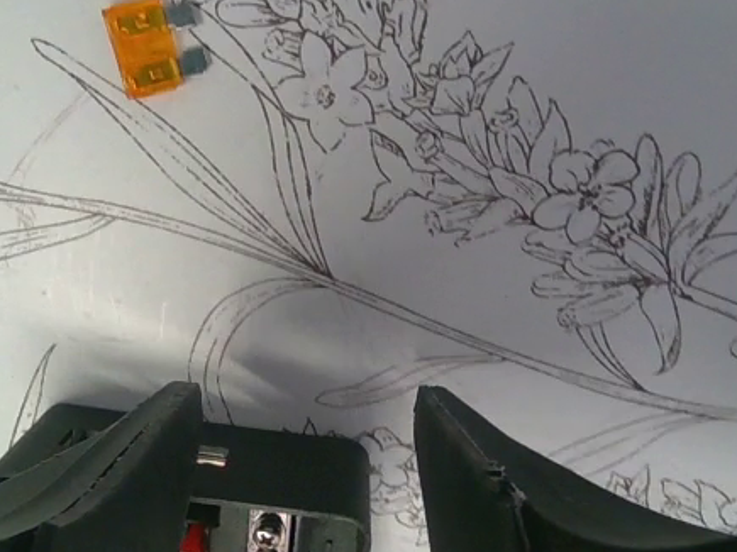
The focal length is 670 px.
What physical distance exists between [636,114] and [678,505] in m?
0.102

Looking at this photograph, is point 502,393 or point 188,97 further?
point 502,393

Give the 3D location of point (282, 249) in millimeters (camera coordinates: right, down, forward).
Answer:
(-20, -6, 156)

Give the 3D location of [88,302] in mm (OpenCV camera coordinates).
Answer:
(-69, 6, 160)

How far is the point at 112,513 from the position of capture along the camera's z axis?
0.268 feet

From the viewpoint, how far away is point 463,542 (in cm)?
10.1

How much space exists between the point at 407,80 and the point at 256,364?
76mm

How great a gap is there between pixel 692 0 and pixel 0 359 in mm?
179

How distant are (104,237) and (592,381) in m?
0.123

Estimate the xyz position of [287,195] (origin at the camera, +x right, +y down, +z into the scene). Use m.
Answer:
(-0.019, -0.018, 0.153)

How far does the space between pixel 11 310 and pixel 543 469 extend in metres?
0.134

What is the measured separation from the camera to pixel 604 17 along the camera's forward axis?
0.142m

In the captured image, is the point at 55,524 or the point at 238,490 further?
the point at 238,490

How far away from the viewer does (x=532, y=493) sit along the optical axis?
0.085 metres

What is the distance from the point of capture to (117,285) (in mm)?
159

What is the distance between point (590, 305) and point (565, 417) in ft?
0.098

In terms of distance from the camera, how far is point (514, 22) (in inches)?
5.61

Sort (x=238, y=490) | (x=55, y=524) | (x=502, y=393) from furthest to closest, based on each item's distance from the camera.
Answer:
(x=502, y=393)
(x=238, y=490)
(x=55, y=524)

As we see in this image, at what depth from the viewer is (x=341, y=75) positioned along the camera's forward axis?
145mm

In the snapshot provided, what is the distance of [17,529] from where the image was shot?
0.062m

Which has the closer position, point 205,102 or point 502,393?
point 205,102

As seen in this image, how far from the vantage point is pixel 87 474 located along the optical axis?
8.5cm

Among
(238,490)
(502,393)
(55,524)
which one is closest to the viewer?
(55,524)
